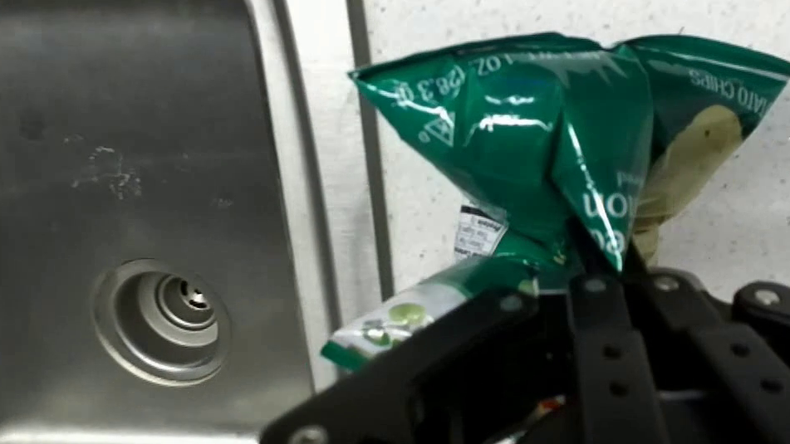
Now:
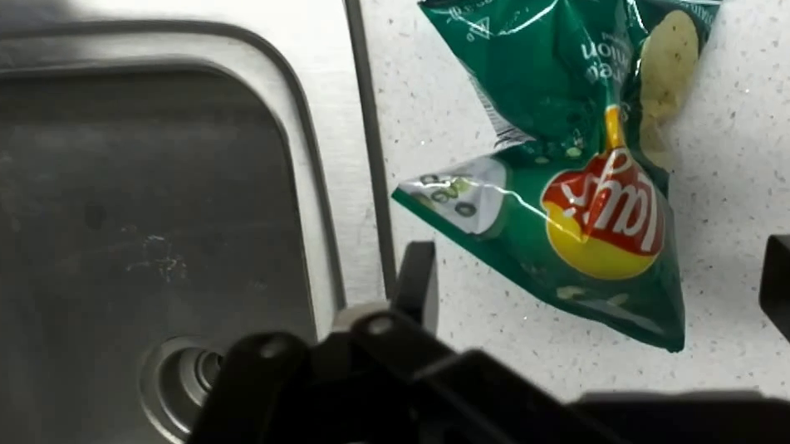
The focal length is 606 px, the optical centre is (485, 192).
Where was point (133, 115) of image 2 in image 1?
[71, 6]
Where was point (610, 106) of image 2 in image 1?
moved
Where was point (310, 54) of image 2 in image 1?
out of view
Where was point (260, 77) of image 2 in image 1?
out of view
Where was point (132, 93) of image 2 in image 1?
out of view
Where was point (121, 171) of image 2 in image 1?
[61, 72]
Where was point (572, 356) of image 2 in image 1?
hidden
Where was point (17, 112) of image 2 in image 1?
out of view
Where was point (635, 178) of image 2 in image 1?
moved
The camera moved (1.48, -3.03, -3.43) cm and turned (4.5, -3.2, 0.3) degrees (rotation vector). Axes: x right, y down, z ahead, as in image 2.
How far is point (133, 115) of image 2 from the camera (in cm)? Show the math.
Match in image 1: (71, 6)
Lens distortion: small
Corrected for the turn = (71, 6) rotated by (-4.5, 3.2, -0.3) degrees = (126, 64)
Parallax in y = 64 - 115 = -51 px
Pixels from centre = 64 - 192 = -128 px
Depth = (focal length * move down - pixels from centre * move ahead) / parallax = (606 * (-3.03) - (-128) * (-3.43)) / (-51) = (-1836.18 - 439.04) / (-51) = -2275.22 / (-51) = 44.6 cm
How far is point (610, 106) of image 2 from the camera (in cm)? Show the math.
Match in image 1: it moved, so can't triangulate
Estimated depth ≈ 20.2 cm
